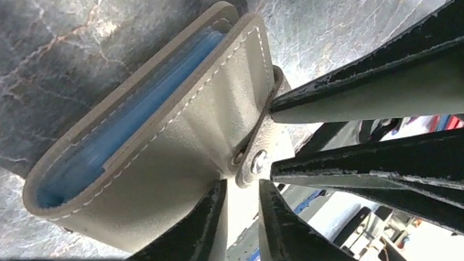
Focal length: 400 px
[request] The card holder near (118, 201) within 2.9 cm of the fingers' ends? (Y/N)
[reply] N
